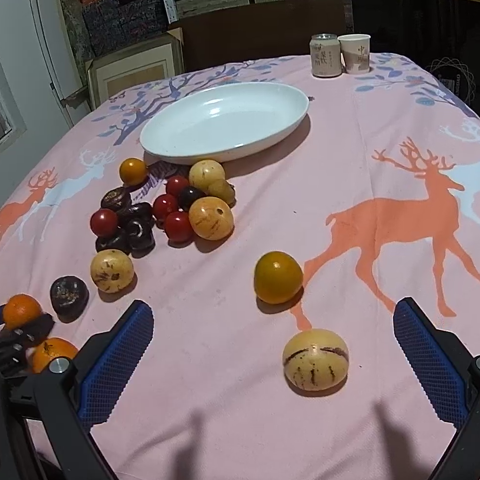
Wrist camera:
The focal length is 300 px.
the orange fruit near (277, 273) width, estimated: 1.4 inches
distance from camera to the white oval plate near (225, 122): 18.1 inches
